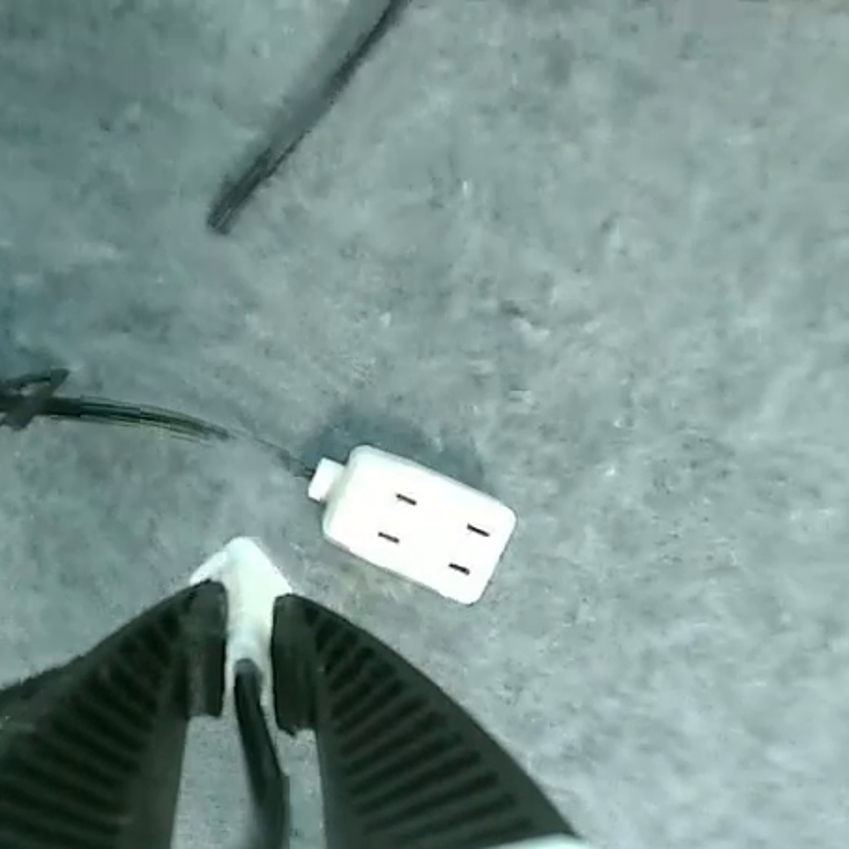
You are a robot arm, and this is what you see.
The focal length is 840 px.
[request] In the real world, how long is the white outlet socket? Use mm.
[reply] 56
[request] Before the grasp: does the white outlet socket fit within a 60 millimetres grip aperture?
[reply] yes
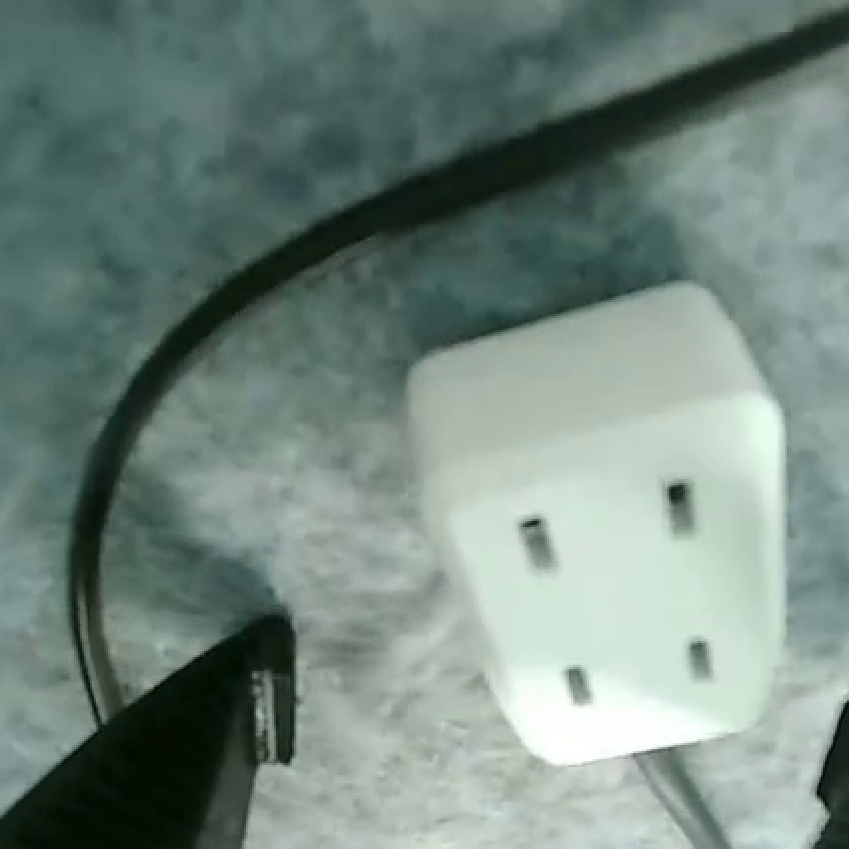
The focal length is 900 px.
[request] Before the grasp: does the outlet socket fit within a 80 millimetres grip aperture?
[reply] yes
